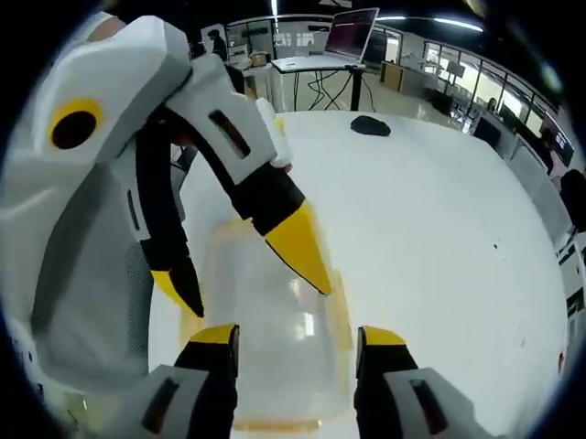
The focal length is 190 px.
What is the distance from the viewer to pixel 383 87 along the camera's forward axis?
329.4cm

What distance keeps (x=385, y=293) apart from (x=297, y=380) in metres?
0.142

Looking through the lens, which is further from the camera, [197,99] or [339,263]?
[339,263]

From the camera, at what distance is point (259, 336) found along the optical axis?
18.7 centimetres

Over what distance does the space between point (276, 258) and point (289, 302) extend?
5.8 centimetres

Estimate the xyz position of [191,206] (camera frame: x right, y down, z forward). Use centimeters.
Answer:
(-17.6, -4.7, 29.8)

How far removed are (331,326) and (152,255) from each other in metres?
0.182

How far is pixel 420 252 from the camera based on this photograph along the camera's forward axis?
229mm

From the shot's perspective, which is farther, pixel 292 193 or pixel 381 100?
pixel 381 100

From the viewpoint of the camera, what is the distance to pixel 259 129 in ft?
0.237

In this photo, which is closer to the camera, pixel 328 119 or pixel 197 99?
pixel 197 99

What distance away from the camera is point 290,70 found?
15.85 inches

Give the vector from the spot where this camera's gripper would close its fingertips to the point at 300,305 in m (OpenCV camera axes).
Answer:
(-0.004, 0.026, 0.077)

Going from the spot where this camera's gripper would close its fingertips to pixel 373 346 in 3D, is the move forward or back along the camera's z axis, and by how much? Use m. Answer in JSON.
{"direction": "back", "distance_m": 0.051}

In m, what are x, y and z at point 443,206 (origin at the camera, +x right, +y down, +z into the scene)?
(0.274, -0.050, 0.272)

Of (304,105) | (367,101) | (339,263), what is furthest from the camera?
(367,101)

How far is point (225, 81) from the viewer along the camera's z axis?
0.203 feet

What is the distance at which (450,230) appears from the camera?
0.800 feet

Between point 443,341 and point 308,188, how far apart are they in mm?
301

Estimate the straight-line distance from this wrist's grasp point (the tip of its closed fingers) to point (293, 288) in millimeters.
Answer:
89

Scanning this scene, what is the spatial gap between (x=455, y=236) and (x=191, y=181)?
49.4 cm

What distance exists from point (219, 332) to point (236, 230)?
0.188 m

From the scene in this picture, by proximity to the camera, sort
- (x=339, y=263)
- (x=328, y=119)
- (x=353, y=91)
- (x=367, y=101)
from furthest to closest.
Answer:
(x=367, y=101)
(x=353, y=91)
(x=328, y=119)
(x=339, y=263)

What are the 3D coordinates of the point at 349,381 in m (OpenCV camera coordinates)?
(0.059, 0.157, 0.153)

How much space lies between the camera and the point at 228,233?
0.262 m

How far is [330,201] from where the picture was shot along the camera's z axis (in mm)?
284

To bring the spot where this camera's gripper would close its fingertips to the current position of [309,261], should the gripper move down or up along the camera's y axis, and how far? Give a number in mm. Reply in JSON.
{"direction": "up", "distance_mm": 41}
